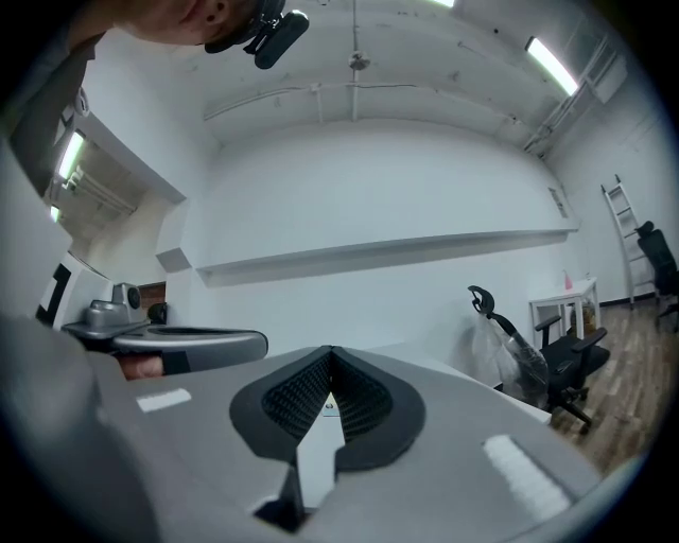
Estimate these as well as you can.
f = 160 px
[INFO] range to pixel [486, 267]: 1.17 m.
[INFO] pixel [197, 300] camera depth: 1.13 m.
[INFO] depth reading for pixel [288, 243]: 1.15 m.
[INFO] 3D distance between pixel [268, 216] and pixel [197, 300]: 0.97 m.
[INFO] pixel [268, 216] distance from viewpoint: 1.22 m.
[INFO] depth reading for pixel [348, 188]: 1.25 m.
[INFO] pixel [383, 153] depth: 1.34 m.
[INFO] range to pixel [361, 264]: 1.25 m.
